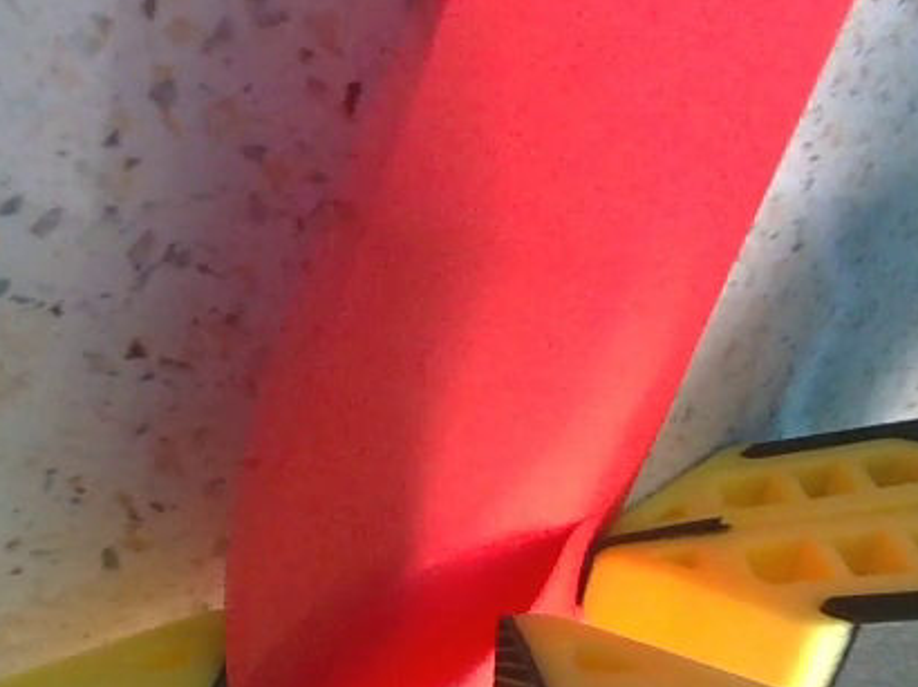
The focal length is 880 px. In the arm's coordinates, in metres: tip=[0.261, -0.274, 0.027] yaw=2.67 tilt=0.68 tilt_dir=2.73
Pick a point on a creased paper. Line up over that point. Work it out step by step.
Creased paper: at (549, 245)
Spot straight below the gripper: (338, 612)
Gap right in the picture ≈ 0.035 m
Gap up in the picture ≈ 0.035 m
Picture right, in the arm's axes = (cos(yaw), sin(yaw)) = (cos(2.67), sin(2.67)) = (-0.891, 0.454)
Picture up, in the arm's axes = (-sin(yaw), cos(yaw)) = (-0.454, -0.891)
Move = gap right * picture right + gap up * picture up = 0.035 * (-0.891, 0.454) + 0.035 * (-0.454, -0.891) = (-0.047, -0.015) m
Target = tip + move = (0.261, -0.274) + (-0.047, -0.015) = (0.214, -0.289) m
Length of the move = sqrt((-0.047)^2 + (-0.015)^2) = 0.049 m
Lined up before moving (within 0.02 m)? 0.049 >= 0.02, so no
